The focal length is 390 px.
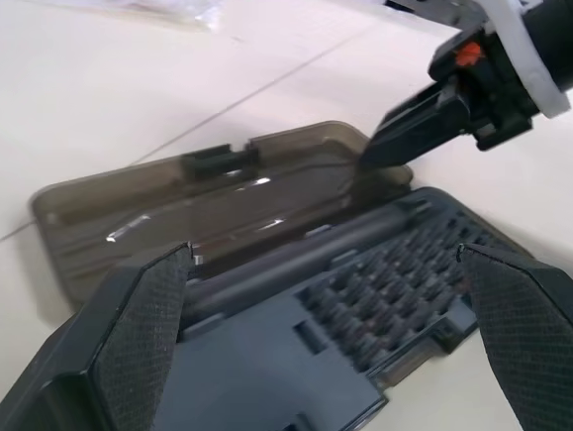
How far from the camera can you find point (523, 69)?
0.569 ft

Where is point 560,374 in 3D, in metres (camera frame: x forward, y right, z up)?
(0.063, 0.045, -0.026)

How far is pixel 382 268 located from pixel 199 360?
90 mm

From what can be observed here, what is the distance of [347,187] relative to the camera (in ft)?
0.780

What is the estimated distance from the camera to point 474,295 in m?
0.094

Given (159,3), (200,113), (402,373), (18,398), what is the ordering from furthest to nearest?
(159,3) → (200,113) → (402,373) → (18,398)

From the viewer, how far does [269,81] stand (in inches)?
13.87

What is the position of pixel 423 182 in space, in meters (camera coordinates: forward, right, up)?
(0.257, 0.090, 0.021)

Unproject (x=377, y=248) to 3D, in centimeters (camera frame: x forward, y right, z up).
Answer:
(18.7, 4.4, -1.6)

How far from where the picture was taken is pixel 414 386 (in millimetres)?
153

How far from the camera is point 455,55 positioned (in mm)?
192

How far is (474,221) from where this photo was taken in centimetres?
21.3

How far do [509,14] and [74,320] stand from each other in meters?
0.200

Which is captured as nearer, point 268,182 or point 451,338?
point 451,338

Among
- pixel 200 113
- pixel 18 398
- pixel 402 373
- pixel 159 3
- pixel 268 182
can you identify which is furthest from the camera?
pixel 159 3

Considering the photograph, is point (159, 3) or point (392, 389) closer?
point (392, 389)

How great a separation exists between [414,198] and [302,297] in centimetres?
9.5

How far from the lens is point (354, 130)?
290 millimetres

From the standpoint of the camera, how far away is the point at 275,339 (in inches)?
5.74

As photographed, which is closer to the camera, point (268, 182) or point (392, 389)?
point (392, 389)

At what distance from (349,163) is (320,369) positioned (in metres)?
0.151

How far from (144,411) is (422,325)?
124mm

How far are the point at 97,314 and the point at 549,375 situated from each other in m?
0.077
